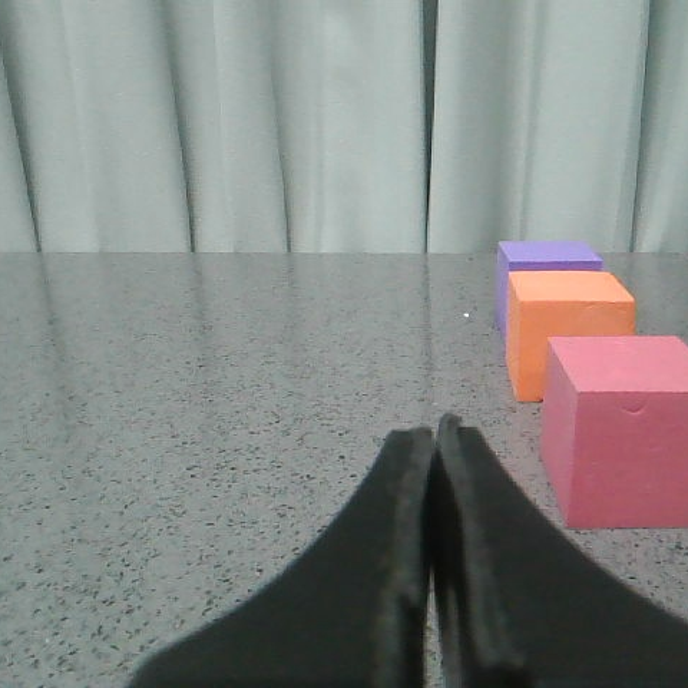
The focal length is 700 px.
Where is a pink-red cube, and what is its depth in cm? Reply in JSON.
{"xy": [637, 409], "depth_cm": 26.5}
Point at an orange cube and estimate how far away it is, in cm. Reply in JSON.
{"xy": [569, 301], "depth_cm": 37.3}
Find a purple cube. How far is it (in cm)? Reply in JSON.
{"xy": [515, 254], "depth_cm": 47.1}
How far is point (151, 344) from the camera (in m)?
0.480
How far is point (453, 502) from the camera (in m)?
0.094
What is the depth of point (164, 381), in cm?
42.0
